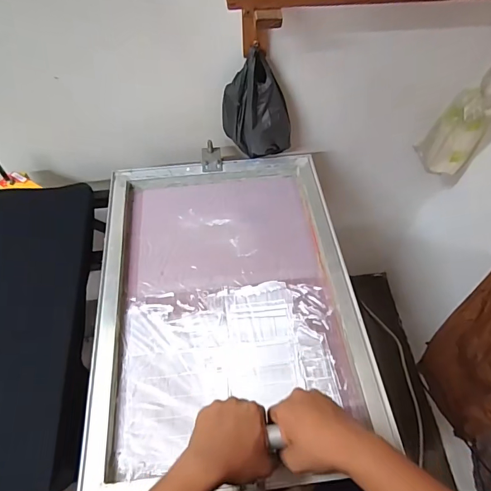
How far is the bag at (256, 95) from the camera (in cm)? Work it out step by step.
Edges: (252, 46), (277, 154)
True size ~ 24.6 cm
Size in the image = sqrt((277 - 252)**2 + (154 - 46)**2) = 111 px
Focal length ~ 400 px
Depth = focal length * true size / size in the image = 400 * 24.6 / 111 = 88.6 cm
